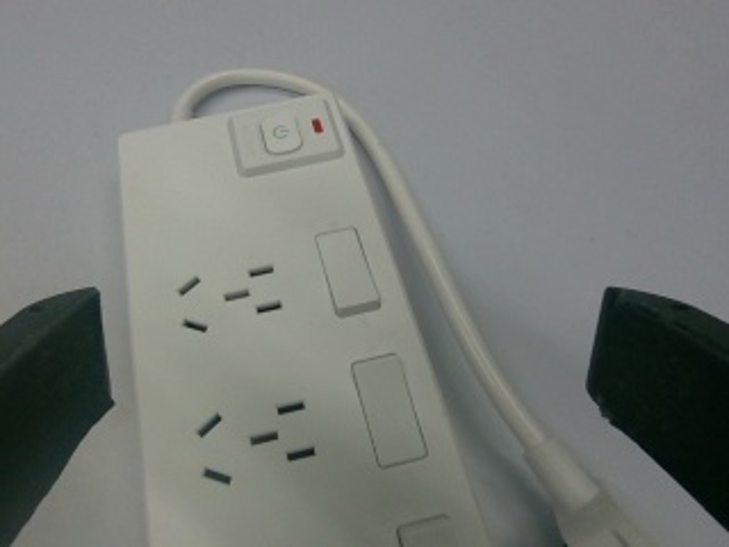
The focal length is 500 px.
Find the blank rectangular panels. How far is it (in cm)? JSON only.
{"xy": [347, 270], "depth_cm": 15.7}
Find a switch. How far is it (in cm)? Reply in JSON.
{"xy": [276, 135], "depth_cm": 17.9}
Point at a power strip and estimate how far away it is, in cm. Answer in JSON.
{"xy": [274, 377], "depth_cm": 14.4}
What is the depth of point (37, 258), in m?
0.192
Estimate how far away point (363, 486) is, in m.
0.130
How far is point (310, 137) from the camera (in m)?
0.178
